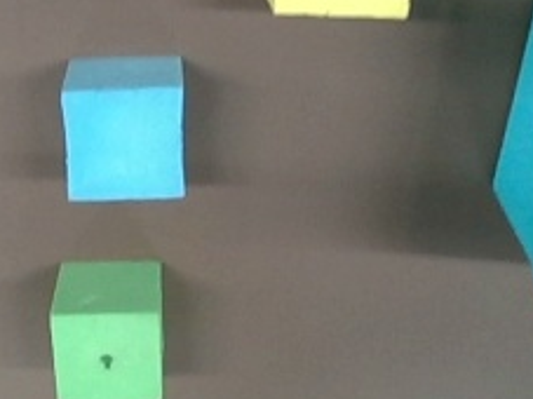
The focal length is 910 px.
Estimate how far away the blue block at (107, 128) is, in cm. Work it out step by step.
Actual span: about 5.7 cm
Edges: (67, 130), (182, 127)
Apparent span = sqrt((182 - 67)^2 + (130 - 127)^2) = 115 px
Distance = focal length * actual span / apparent span = 910 * 5.7 / 115 = 45.1 cm
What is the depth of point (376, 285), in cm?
54.9
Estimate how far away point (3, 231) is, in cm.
54.4
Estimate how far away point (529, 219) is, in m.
0.45
